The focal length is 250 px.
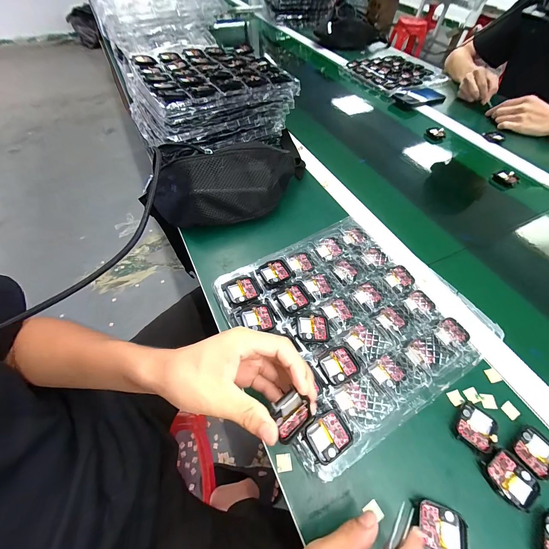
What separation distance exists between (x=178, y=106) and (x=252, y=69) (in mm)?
219

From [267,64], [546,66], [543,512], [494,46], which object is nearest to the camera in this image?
[543,512]

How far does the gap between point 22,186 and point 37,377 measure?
168.3 cm

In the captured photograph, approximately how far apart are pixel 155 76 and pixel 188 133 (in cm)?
13.4

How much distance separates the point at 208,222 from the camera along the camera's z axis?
426 millimetres

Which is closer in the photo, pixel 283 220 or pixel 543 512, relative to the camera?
pixel 543 512

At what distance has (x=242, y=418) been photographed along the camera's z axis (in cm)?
20.5

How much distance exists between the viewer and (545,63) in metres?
0.688

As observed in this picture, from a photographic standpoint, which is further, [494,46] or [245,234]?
[494,46]

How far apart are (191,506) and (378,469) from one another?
0.343m

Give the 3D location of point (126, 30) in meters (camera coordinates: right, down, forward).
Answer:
(-0.375, -0.619, 0.644)

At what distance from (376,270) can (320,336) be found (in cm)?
14.6

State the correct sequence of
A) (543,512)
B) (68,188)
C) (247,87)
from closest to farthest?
(543,512), (247,87), (68,188)

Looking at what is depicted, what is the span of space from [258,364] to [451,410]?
23.7 centimetres

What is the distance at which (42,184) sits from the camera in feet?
4.626

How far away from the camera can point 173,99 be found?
0.435 meters

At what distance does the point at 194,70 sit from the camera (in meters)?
0.522

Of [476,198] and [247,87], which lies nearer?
[247,87]

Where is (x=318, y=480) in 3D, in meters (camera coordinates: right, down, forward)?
(0.046, 0.215, 0.265)

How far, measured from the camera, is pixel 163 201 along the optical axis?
43.8cm

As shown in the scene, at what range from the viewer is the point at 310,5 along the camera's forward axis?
3.656ft

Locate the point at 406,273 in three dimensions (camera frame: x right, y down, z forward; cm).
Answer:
(20.2, -0.2, 38.7)

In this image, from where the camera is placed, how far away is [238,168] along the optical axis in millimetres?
420
